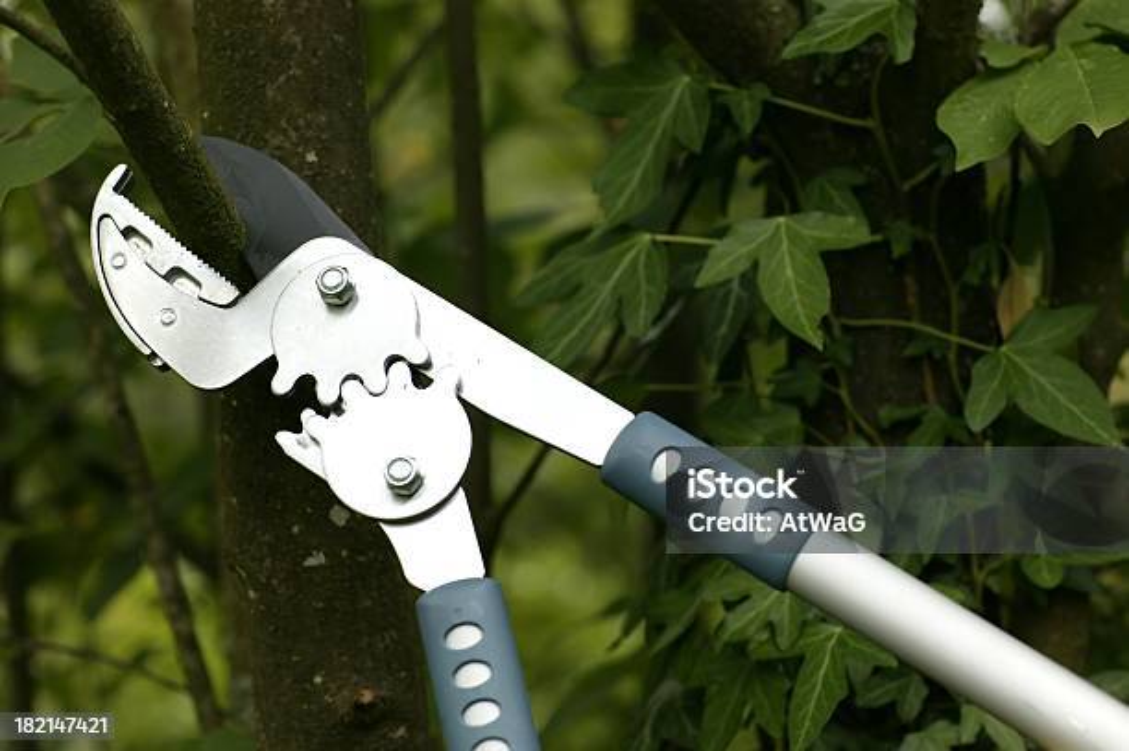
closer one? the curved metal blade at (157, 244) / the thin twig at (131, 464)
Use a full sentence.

Measured from the camera, the closer of the curved metal blade at (157, 244) and the thin twig at (131, 464) is the curved metal blade.

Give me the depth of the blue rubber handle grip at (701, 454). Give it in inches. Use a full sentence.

The depth of the blue rubber handle grip at (701, 454) is 43.7 inches.

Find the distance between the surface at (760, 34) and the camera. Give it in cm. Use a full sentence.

From the lens, the surface at (760, 34) is about 130.9 centimetres away.

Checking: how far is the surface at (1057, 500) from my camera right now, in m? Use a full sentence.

The surface at (1057, 500) is at a depth of 1.301 metres.

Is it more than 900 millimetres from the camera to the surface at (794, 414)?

Yep

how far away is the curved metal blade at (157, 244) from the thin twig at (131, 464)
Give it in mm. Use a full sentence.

The 3D distance between the thin twig at (131, 464) and the curved metal blade at (157, 244) comes to 434 millimetres.

